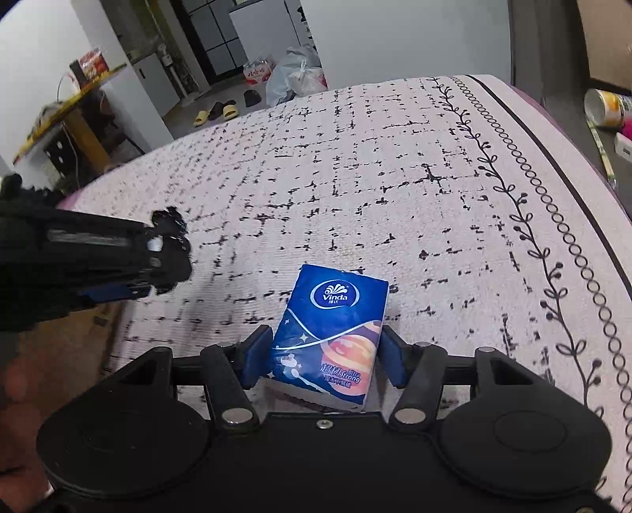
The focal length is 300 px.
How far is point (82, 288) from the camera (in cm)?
11.8
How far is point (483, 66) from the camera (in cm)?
98.3
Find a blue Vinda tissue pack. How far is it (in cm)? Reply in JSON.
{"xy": [331, 331], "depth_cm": 12.1}
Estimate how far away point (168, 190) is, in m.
0.356
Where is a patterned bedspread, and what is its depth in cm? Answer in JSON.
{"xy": [395, 177], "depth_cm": 24.1}
